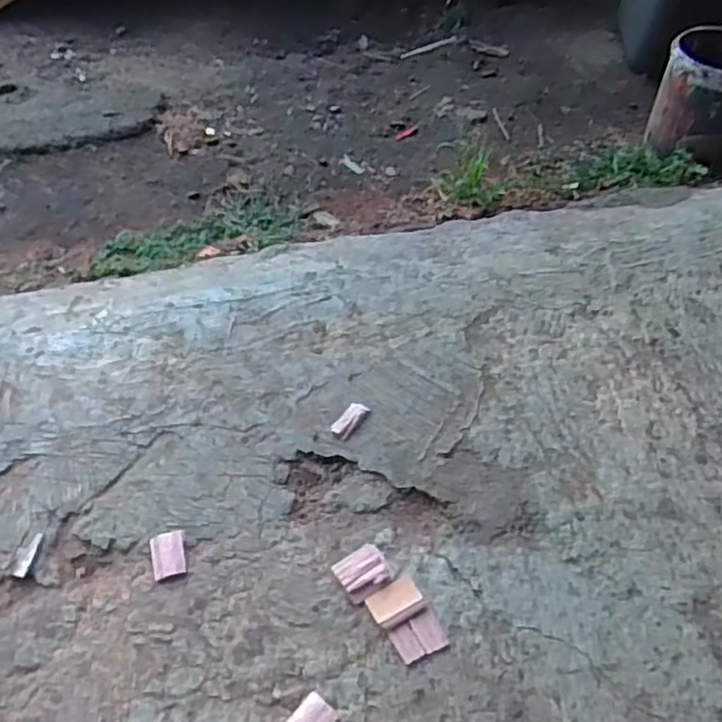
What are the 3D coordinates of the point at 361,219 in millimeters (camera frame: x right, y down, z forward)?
(1, -246, 1231)

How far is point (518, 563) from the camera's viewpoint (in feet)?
2.463

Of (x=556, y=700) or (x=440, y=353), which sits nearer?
(x=556, y=700)

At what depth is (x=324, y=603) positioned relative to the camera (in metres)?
0.728

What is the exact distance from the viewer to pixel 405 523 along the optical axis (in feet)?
2.577

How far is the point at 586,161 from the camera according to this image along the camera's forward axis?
50.73 inches

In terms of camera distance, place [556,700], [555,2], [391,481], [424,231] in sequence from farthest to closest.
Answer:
[555,2], [424,231], [391,481], [556,700]

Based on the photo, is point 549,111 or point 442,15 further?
point 442,15

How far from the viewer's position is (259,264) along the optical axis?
3.475 feet

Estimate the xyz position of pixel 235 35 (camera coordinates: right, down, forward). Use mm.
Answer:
(-300, -782, 1707)

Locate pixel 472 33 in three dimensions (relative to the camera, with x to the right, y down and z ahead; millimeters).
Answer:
(256, -753, 1635)

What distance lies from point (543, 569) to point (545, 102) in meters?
1.012

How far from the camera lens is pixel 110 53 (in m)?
1.660

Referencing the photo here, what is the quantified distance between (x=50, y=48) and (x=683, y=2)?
1.405 metres

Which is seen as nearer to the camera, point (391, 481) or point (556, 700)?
point (556, 700)

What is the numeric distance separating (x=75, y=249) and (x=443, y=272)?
0.627 m

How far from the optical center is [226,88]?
1489 mm

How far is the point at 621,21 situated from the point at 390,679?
4.755ft

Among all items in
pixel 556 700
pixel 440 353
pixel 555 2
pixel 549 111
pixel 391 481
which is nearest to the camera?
pixel 556 700

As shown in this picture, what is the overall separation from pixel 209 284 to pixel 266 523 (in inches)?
15.01

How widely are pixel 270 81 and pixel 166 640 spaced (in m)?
1.191

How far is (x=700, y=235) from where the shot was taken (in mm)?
1039

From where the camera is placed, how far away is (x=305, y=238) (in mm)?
1167
